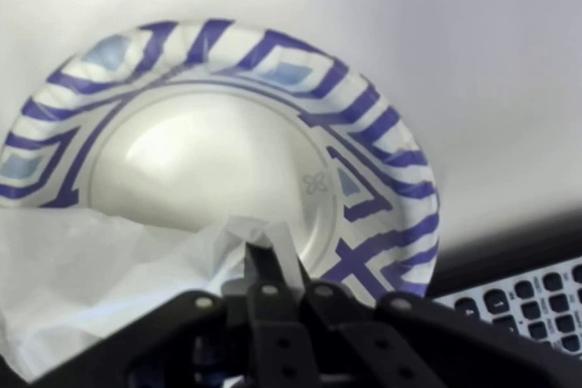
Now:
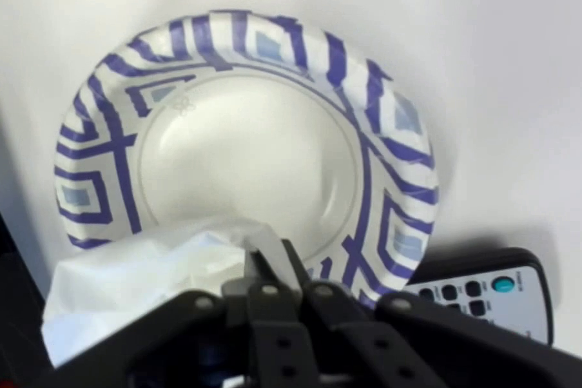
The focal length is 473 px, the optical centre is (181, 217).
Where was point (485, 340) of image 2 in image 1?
on the gripper
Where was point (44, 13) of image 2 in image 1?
[15, 12]
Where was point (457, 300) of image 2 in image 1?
[559, 289]
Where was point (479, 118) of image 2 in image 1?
[565, 67]
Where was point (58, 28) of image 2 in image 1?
[35, 28]
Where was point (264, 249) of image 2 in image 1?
moved
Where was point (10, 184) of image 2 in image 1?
out of view
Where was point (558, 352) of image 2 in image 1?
on the gripper
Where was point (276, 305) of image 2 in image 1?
on the gripper
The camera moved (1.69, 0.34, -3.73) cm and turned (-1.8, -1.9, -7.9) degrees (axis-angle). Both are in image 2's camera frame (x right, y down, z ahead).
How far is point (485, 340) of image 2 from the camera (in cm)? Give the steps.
Match in image 1: it moves with the camera, so can't triangulate
Estimated depth ≈ 10.5 cm
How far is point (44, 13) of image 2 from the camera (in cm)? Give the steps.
Match in image 1: (15, 12)
Lens distortion: small
Corrected for the turn = (15, 12) rotated by (1.8, 1.9, 7.9) degrees = (61, -24)
Parallax in y = -24 − 13 = -37 px
Pixels from centre = -24 − 217 = -241 px
Depth = (focal length × move down − pixels from centre × move ahead) / parallax = (473 × 0.34 − (-241) × (-3.73)) / (-37) = (160.82 − 898.93) / (-37) = -738.11 / (-37) = 19.9 cm
